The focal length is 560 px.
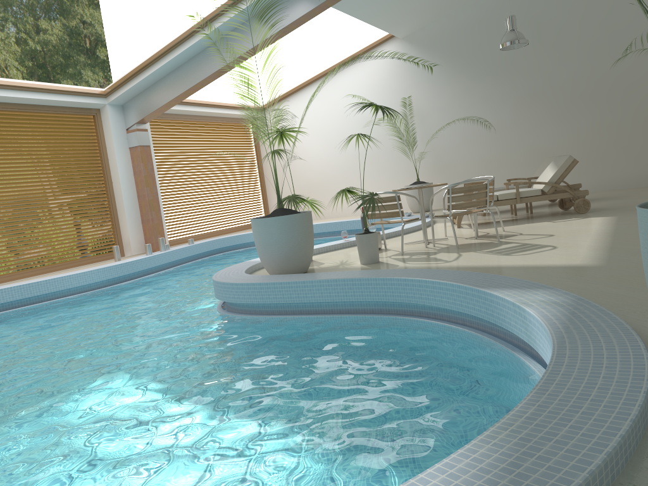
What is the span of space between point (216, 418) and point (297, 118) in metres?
12.9

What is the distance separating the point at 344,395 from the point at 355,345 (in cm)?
92

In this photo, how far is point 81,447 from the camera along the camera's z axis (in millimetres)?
2849

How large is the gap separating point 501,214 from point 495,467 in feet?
28.2

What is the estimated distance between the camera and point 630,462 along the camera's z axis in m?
1.59

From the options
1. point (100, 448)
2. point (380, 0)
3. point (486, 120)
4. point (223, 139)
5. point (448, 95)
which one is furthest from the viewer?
point (223, 139)

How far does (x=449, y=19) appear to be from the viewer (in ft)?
42.3

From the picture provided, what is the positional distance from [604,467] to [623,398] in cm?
43

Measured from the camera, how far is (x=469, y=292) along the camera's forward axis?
3.85 metres

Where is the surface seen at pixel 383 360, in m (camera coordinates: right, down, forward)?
(0.38, 0.75, 3.57)

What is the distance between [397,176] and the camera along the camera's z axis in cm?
1407

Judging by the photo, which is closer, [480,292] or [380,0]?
[480,292]

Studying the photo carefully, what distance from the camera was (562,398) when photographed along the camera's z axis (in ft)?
6.15

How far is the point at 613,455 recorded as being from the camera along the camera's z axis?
1.51 meters

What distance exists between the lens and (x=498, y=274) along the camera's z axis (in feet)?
14.7

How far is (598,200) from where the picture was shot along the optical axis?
9.78 metres

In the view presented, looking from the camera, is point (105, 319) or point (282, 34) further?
point (282, 34)

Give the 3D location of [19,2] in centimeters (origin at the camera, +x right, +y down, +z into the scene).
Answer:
(-1040, -822, 1916)

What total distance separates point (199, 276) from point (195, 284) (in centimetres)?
85

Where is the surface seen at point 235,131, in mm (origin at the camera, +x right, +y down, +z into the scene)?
(-2432, -3059, 15459)

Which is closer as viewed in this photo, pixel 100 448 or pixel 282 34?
pixel 100 448

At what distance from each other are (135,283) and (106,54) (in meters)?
16.5

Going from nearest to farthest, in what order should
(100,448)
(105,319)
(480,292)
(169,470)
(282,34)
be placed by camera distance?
(169,470)
(100,448)
(480,292)
(105,319)
(282,34)
